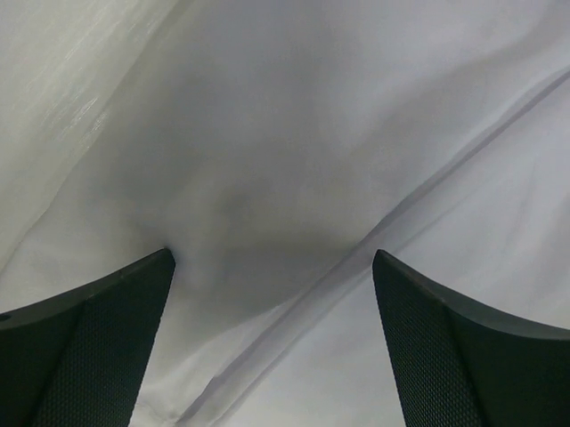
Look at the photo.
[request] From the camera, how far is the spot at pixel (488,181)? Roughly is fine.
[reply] Roughly 15 cm from the viewpoint.
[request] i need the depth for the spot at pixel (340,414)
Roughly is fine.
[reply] About 21 cm.
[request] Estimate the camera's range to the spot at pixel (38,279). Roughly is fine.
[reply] About 15 cm.
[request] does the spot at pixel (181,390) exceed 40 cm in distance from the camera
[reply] No.
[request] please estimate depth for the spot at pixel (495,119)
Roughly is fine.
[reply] Looks like 14 cm.
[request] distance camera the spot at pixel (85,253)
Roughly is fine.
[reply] The spot at pixel (85,253) sits about 14 cm away.
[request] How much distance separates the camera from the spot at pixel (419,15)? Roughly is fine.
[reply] Its depth is about 12 cm.
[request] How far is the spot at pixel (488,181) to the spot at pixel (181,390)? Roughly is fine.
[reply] I get 18 cm.
